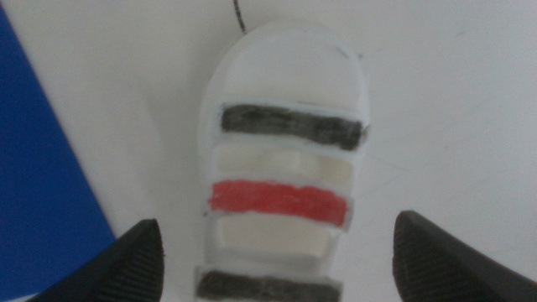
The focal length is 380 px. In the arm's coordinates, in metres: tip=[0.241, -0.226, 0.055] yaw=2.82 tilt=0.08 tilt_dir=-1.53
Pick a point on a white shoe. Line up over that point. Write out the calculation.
White shoe: at (281, 151)
Going straight down, the gripper lands at: (280, 250)
Offset right in the image ≈ 0.000 m
Offset up in the image ≈ 0.034 m
Image right, in the arm's axes = (cos(yaw), sin(yaw)) = (cos(2.82), sin(2.82)) = (-0.949, 0.316)
Image up, in the arm's axes = (-sin(yaw), cos(yaw)) = (-0.316, -0.949)
Move = offset right × image right + offset up × image up = 0.000 × (-0.949, 0.316) + 0.034 × (-0.316, -0.949) = (-0.011, -0.032) m
Target = tip + move = (0.241, -0.226) + (-0.011, -0.032) = (0.230, -0.258) m
Distance to move = √((-0.011)² + (-0.032)²) = 0.034 m
Lined up already (within 0.02 m)? 0.034 ≥ 0.02, so no
